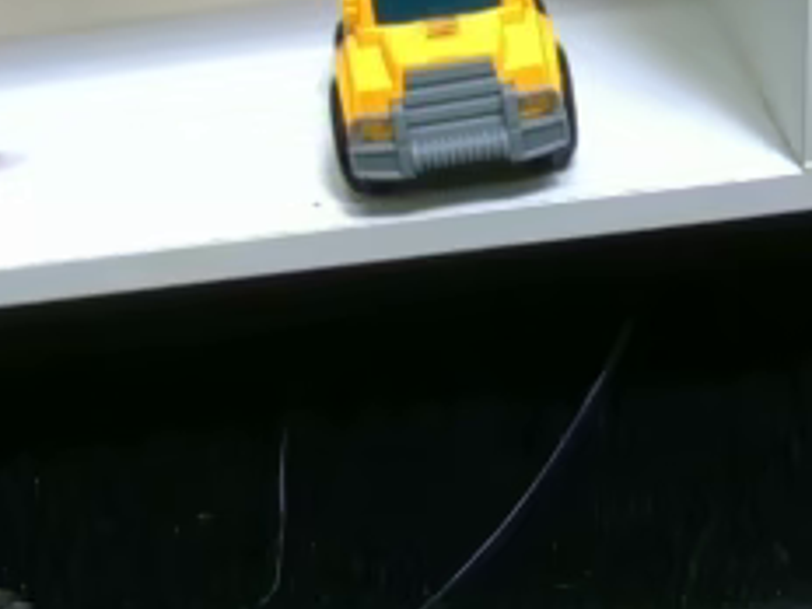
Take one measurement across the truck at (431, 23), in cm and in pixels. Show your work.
True span ~ 5.3 cm
Opposite edges: (338, 35), (543, 9)
Span in pixels = sqrt((543 - 338)**2 + (35 - 9)**2) = 207 px
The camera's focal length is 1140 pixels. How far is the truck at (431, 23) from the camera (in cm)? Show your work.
Depth = focal length * true span / span in pixels = 1140 * 5.3 / 207 = 29.2 cm
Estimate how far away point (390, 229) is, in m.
0.293
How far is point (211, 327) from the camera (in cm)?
45.2
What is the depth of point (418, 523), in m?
0.346
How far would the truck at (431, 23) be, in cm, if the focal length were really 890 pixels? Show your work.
Depth = focal length * true span / span in pixels = 890 * 5.3 / 207 = 22.8 cm
